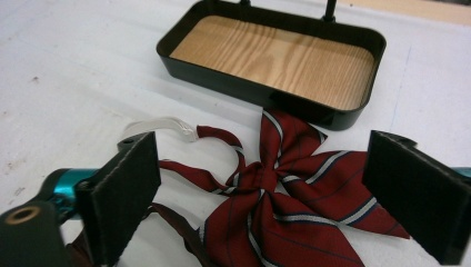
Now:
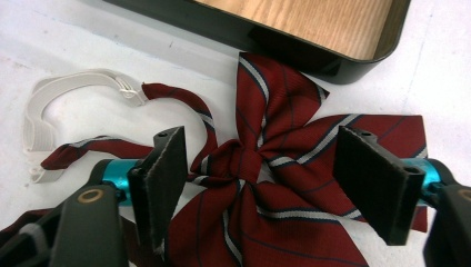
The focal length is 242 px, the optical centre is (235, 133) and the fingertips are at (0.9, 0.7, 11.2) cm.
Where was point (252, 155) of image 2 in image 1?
[270, 173]
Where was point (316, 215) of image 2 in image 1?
[318, 219]
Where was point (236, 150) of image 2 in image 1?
[259, 170]
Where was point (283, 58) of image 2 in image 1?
[294, 112]
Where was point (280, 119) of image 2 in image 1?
[291, 152]
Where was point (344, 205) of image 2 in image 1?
[340, 213]
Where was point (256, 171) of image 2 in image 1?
[273, 184]
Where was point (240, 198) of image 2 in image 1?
[261, 203]
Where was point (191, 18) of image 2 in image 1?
[231, 87]
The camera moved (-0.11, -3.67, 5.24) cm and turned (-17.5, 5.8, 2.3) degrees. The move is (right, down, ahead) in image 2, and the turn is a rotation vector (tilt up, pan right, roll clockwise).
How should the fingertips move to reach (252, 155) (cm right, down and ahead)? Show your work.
In image 1: (270, 173)
Lens distortion: small
Corrected for the turn = (270, 173) rotated by (17.5, -5.8, -2.3) degrees = (245, 97)
Disparity in y = 97 - 155 = -58 px
Pixels from centre = 97 - 133 = -36 px
Depth = (focal length × move down - pixels from centre × move ahead) / disparity = (242 × (-3.67) - (-36) × 5.24) / (-58) = (-888.14 - (-188.64)) / (-58) = -699.5 / (-58) = 12.1 cm
Right of the camera = (x - centre x) × depth / focal length = (252 - 235) × 12.1 / 242 = 0.8 cm
Down from the camera = (y - centre y) × depth / focal length = (155 - 133) × 12.1 / 242 = 1.1 cm
Offset = (right, down, depth) - fingertips = (0.8, 1.1, 12.1) - (0.9, 0.7, 11.2) = (-0.1, 0.4, 0.9) cm
Between the fingers? maybe
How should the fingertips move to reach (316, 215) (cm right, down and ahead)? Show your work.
In image 1: (318, 219)
Lens distortion: small
Corrected for the turn = (318, 219) rotated by (17.5, -5.8, -2.3) degrees = (289, 138)
Disparity in y = 138 - 215 = -77 px
Pixels from centre = 138 - 133 = 5 px
Depth = (focal length × move down - pixels from centre × move ahead) / disparity = (242 × (-3.67) - 5 × 5.24) / (-77) = (-888.14 - 26.2) / (-77) = -914.34 / (-77) = 11.9 cm
Right of the camera = (x - centre x) × depth / focal length = (316 - 235) × 11.9 / 242 = 4.0 cm
Down from the camera = (y - centre y) × depth / focal length = (215 - 133) × 11.9 / 242 = 4.0 cm
Offset = (right, down, depth) - fingertips = (4.0, 4.0, 11.9) - (0.9, 0.7, 11.2) = (3.1, 3.3, 0.7) cm
Between the fingers? no
